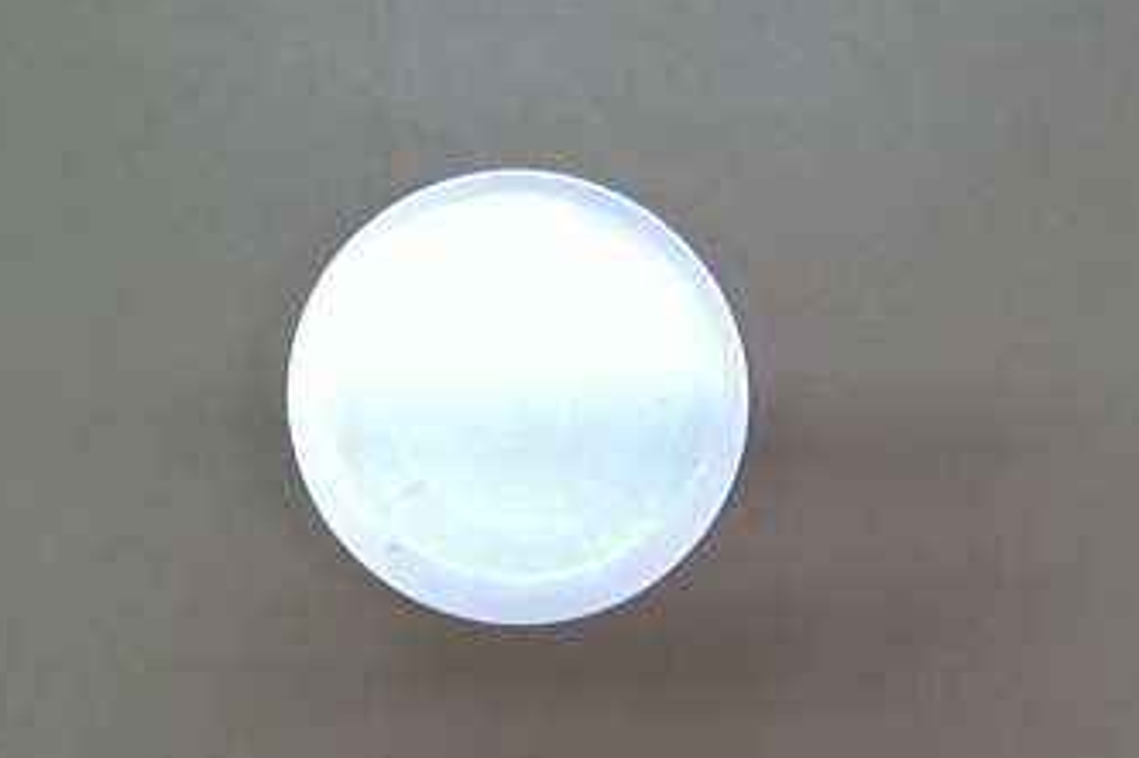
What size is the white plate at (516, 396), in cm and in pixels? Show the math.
Real size ≈ 18.7 cm
Edges: (355, 234), (682, 562)
Size in the image = √((682 − 355)² + (562 − 234)²) = 463 px
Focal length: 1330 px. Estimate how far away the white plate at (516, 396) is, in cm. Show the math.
Depth = focal length × real size / size in the image = 1330 × 18.7 / 463 = 53.7 cm
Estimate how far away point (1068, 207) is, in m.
0.538
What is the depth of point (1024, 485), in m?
0.563
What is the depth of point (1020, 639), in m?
0.578
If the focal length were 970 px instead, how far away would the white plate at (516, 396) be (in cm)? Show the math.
Depth = focal length × real size / size in the image = 970 × 18.7 / 463 = 39.2 cm
